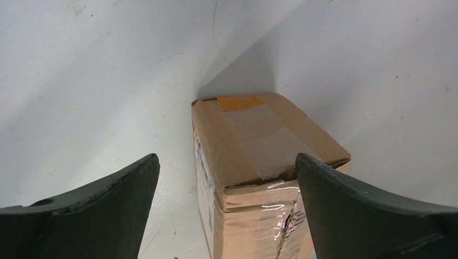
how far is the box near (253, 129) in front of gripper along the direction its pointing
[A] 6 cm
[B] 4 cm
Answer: [B] 4 cm
